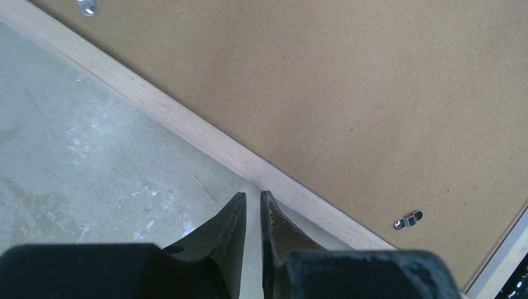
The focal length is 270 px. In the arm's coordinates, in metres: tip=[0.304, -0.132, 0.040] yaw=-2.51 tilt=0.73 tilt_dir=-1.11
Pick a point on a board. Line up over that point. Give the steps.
Board: at (426, 96)
Spot straight below the gripper: (249, 185)
Gap right in the picture ≈ 0.118 m
Gap up in the picture ≈ 0.058 m
Picture right, in the arm's axes = (cos(yaw), sin(yaw)) = (cos(-2.51), sin(-2.51)) = (-0.807, -0.590)
Picture up, in the arm's axes = (-sin(yaw), cos(yaw)) = (0.590, -0.807)
Move = gap right × picture right + gap up × picture up = 0.118 × (-0.807, -0.590) + 0.058 × (0.590, -0.807) = (-0.061, -0.116) m
New position = tip + move = (0.304, -0.132) + (-0.061, -0.116) = (0.243, -0.248) m
Length of the move = √((-0.061)² + (-0.116)²) = 0.131 m
Already lined up (within 0.02 m)? 0.131 ≥ 0.02, so no
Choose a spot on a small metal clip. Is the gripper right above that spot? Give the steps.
Small metal clip: at (408, 221)
Spot straight below the gripper: (249, 185)
Gap right in the picture ≈ 0.111 m
Gap up in the picture ≈ -0.029 m
Picture right, in the arm's axes = (cos(yaw), sin(yaw)) = (cos(-2.51), sin(-2.51)) = (-0.807, -0.590)
Picture up, in the arm's axes = (-sin(yaw), cos(yaw)) = (0.590, -0.807)
Move = gap right × picture right + gap up × picture up = 0.111 × (-0.807, -0.590) + (-0.029) × (0.590, -0.807) = (-0.107, -0.042) m
New position = tip + move = (0.304, -0.132) + (-0.107, -0.042) = (0.197, -0.174) m
Length of the move = √((-0.107)² + (-0.042)²) = 0.115 m
Lined up (within 0.02 m)? 0.115 ≥ 0.02, so no
